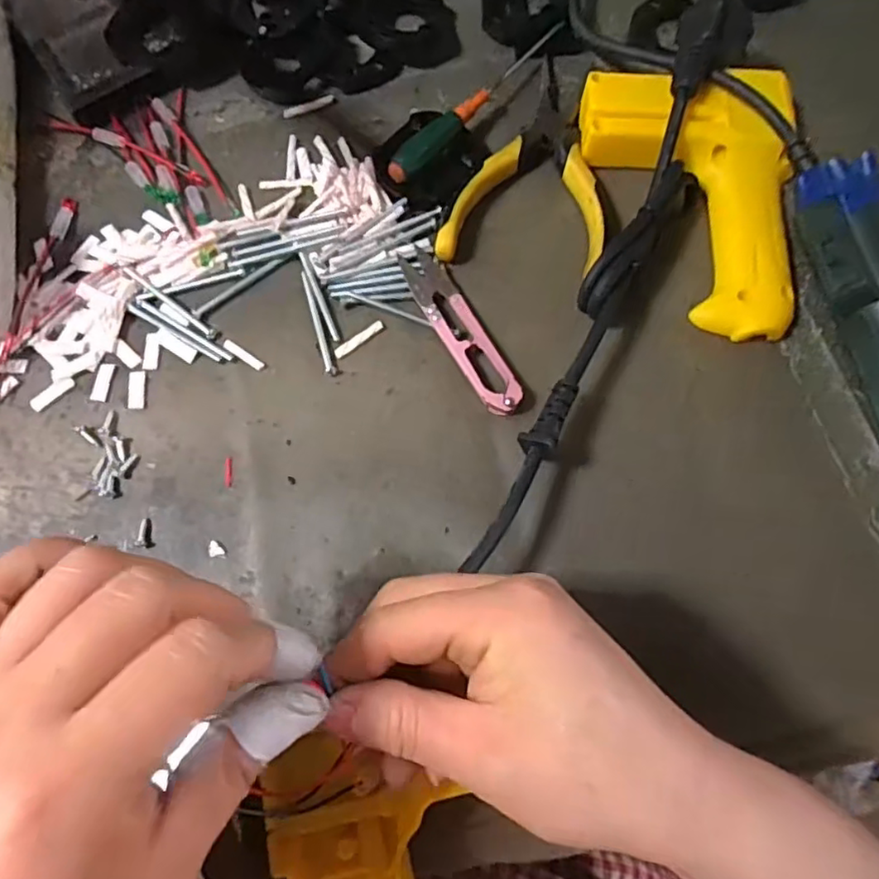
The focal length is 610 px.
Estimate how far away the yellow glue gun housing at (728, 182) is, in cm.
31.6
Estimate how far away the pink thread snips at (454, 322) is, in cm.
30.7
